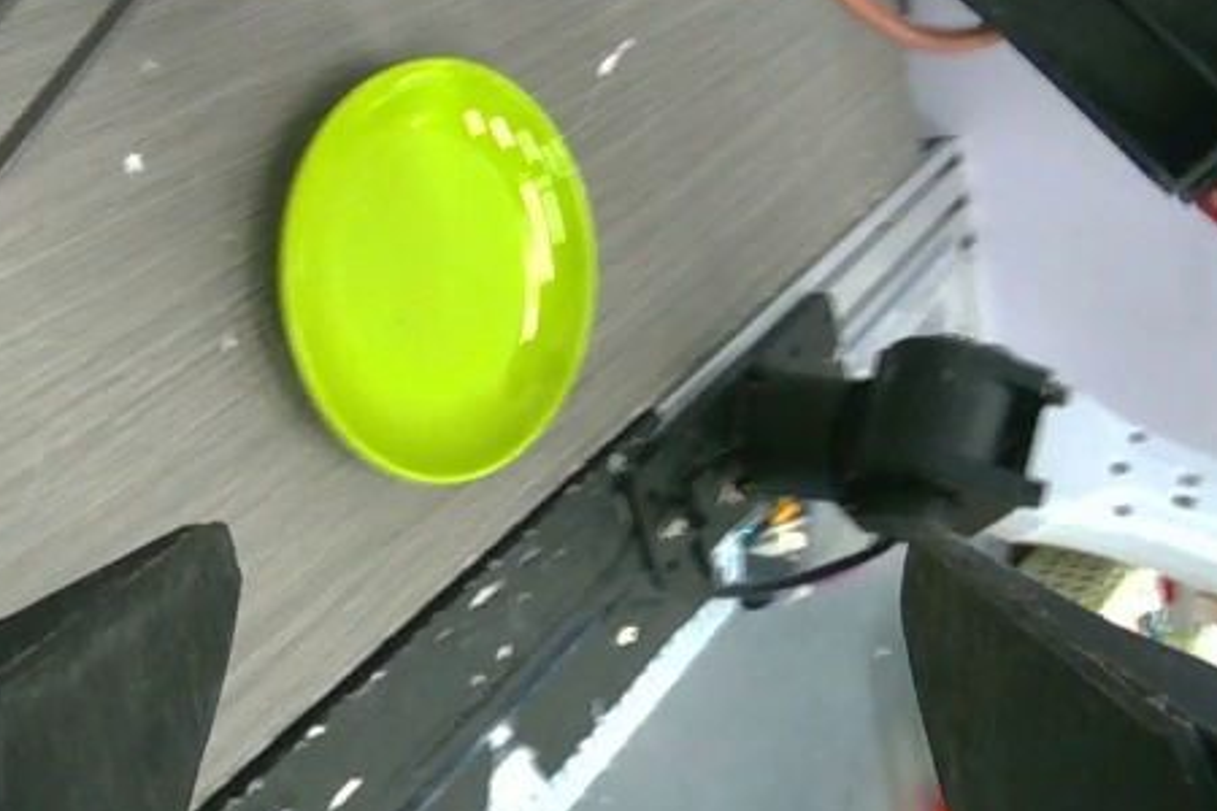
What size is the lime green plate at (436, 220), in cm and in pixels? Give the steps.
Physical span ≈ 14.9 cm
Opposite edges: (438, 60), (438, 482)
Apparent span = 482 - 60 = 422 px
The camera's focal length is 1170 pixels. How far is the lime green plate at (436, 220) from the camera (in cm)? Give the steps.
Distance = focal length × physical span / apparent span = 1170 × 14.9 / 422 = 41.3 cm
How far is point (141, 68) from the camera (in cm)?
34.2
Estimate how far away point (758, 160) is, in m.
0.61
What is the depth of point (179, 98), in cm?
35.2
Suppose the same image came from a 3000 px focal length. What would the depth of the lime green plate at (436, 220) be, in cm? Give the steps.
Distance = focal length × physical span / apparent span = 3000 × 14.9 / 422 = 105.9 cm
